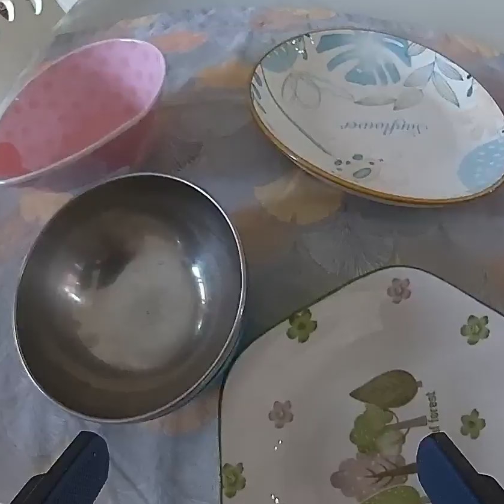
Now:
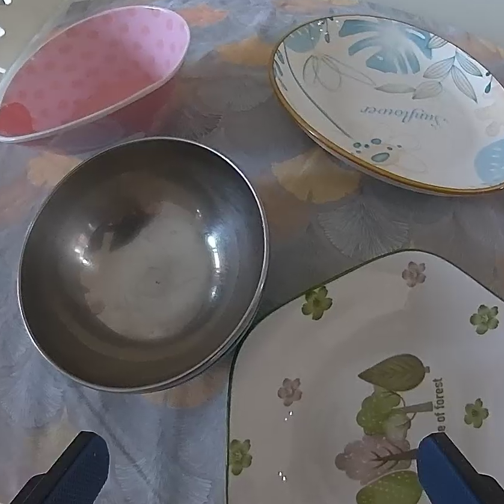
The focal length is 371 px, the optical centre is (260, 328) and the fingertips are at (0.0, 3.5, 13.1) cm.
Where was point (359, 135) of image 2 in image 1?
[340, 152]
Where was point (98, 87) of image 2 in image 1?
[82, 122]
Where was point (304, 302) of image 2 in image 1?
[289, 327]
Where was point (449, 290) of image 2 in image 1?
[436, 303]
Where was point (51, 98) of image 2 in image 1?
[38, 135]
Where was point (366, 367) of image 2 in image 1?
[357, 386]
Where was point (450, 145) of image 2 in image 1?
[433, 153]
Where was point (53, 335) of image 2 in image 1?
[49, 370]
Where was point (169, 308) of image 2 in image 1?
[159, 338]
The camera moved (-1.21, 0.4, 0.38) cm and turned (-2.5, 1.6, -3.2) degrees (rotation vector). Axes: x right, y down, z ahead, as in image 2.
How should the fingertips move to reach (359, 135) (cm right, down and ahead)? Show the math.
Same point in image 1: (340, 152)
Lens distortion: too large to triangulate
Depth ≈ 22.1 cm
Right of the camera ≈ 6.8 cm
Down from the camera ≈ -13.1 cm
From the fingertips = (right, down, depth) − fingertips = (6.8, -13.1, 22.1) − (0.0, 3.5, 13.1) = (6.8, -16.6, 9.0) cm
Between the fingers? no
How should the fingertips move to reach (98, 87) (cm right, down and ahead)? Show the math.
Same point in image 1: (82, 122)
Lens distortion: too large to triangulate
Depth ≈ 22.0 cm
Right of the camera ≈ -12.4 cm
Down from the camera ≈ -18.5 cm
From the fingertips = (right, down, depth) − fingertips = (-12.4, -18.5, 22.0) − (0.0, 3.5, 13.1) = (-12.4, -22.0, 8.9) cm
Between the fingers? no
